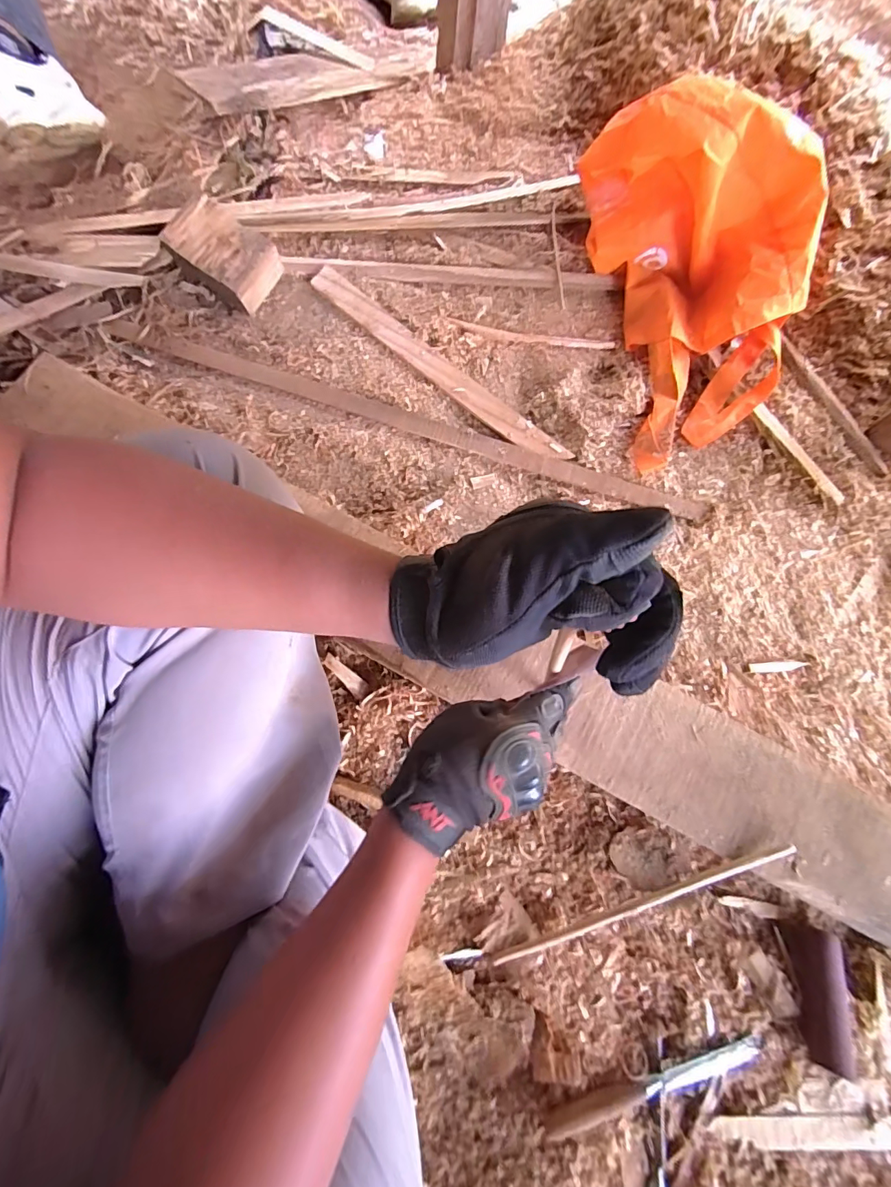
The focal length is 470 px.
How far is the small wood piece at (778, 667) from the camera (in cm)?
55.5
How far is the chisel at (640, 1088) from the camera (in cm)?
42.1
